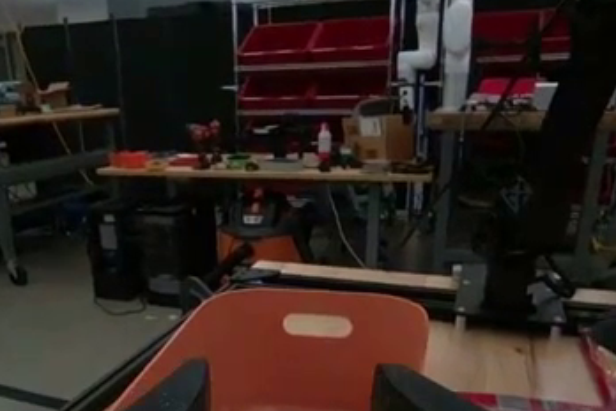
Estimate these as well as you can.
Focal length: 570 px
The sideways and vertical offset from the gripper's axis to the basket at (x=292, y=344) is 28mm right and 164mm down.
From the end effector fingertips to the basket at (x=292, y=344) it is 402mm.
